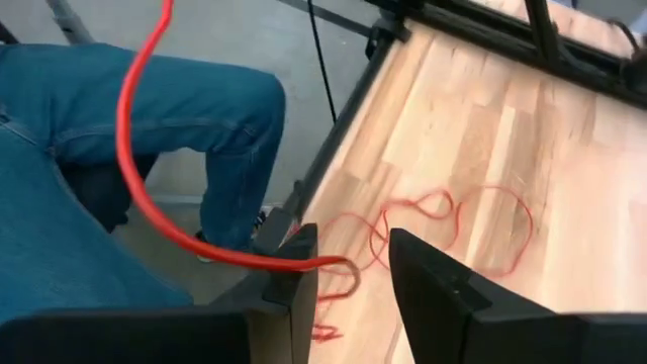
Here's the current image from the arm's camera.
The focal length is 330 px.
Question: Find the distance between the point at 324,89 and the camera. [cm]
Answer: 140.4

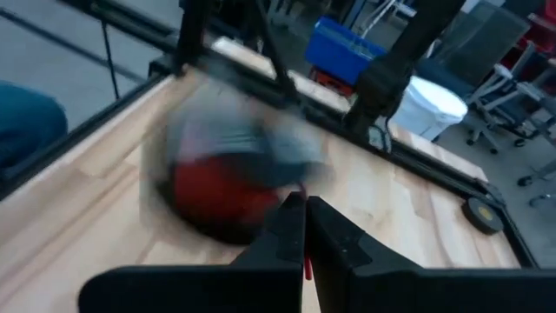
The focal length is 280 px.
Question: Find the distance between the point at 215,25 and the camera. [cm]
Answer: 233.2

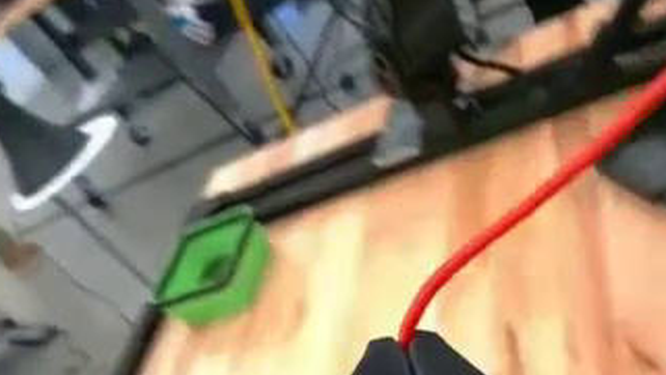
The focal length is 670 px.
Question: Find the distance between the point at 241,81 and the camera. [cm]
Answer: 337.5

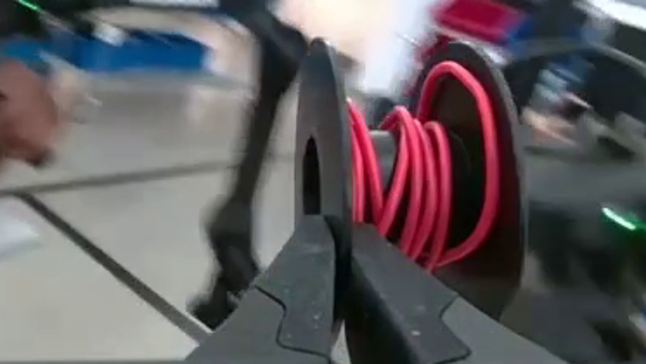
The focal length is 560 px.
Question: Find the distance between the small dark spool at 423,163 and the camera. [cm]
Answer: 12.6

